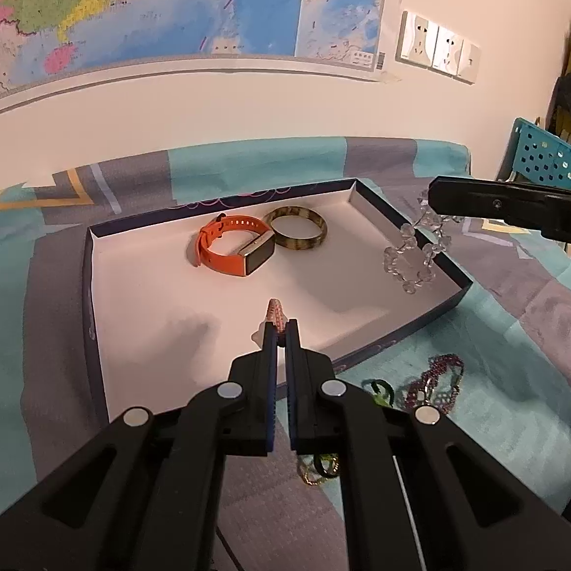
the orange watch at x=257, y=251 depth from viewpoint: 9.7 inches
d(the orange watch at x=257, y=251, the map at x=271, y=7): 11.2 inches
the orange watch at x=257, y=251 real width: 2.7 inches
